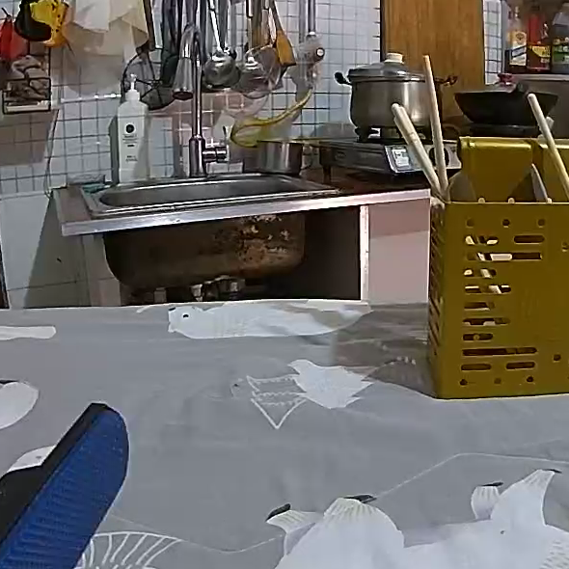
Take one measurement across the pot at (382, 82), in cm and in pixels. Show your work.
Real size: about 21.2 cm
Edges: (350, 112), (427, 85)
Size in the image = sqrt((427 - 350)^2 + (112 - 85)^2) = 82 px
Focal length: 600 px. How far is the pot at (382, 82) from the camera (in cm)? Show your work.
Distance = focal length * real size / size in the image = 600 * 21.2 / 82 = 155.1 cm
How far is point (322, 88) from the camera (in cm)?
175.7
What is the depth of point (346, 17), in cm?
177.5
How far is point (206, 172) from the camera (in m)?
1.57
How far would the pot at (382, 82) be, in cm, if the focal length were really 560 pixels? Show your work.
Distance = focal length * real size / size in the image = 560 * 21.2 / 82 = 144.8 cm
